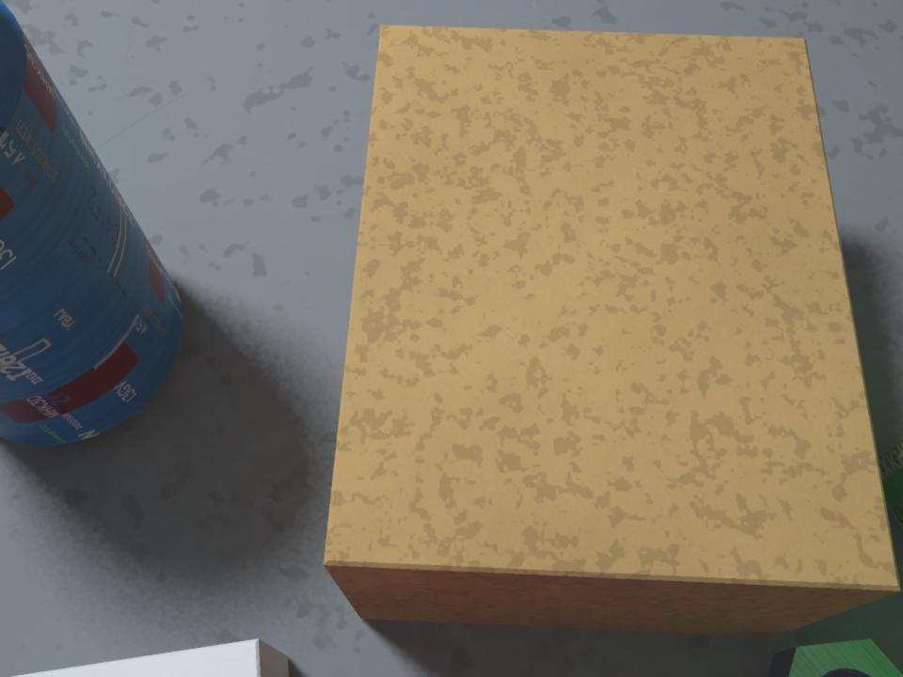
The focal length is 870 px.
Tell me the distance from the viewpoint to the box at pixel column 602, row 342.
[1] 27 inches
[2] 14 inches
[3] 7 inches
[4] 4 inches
3
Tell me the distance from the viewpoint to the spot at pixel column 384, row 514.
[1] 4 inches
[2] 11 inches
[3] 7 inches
3
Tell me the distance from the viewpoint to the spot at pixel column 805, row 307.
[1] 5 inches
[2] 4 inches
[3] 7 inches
3
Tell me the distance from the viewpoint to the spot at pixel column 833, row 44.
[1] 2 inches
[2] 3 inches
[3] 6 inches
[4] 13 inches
4
